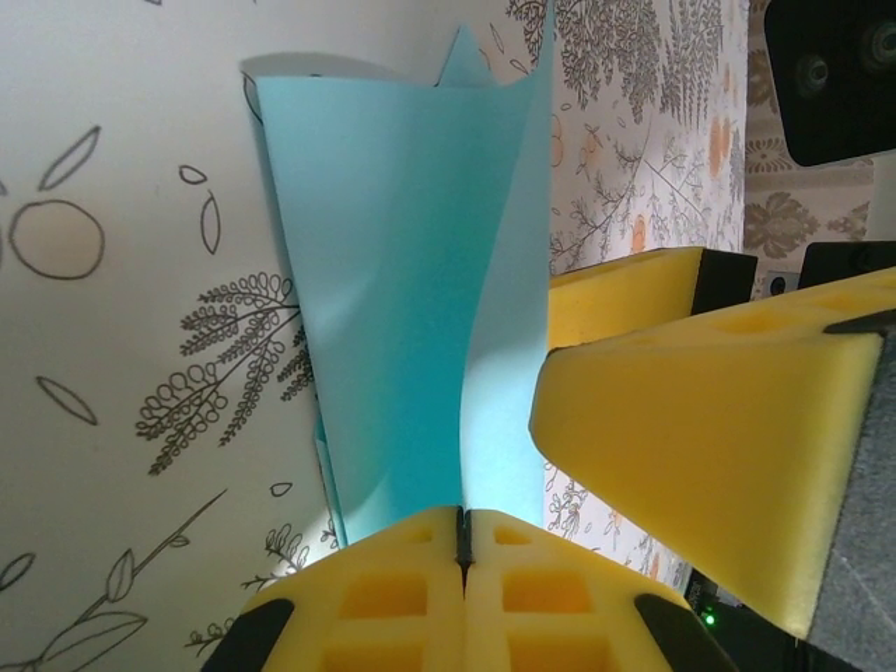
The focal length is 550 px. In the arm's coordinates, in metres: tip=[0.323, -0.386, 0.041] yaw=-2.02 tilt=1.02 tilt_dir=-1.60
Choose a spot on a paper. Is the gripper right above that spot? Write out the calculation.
Paper: at (415, 188)
Where the gripper would land: (463, 536)
Gap right in the picture: about 0.005 m (as if seen from straight overhead; perspective puts the point's pixel left of the landing spot)
Gap up in the picture: about 0.061 m
Picture right, in the arm's axes = (cos(yaw), sin(yaw)) = (cos(-2.02), sin(-2.02)) = (-0.434, -0.901)
Picture up, in the arm's axes = (-sin(yaw), cos(yaw)) = (0.901, -0.434)
Move = gap right * picture right + gap up * picture up = 0.005 * (-0.434, -0.901) + 0.061 * (0.901, -0.434) = (0.053, -0.031) m
New position = tip + move = (0.323, -0.386) + (0.053, -0.031) = (0.376, -0.417) m
Distance to move = sqrt(0.053^2 + (-0.031)^2) = 0.061 m
Lined up (within 0.02 m)? 0.061 >= 0.02, so no
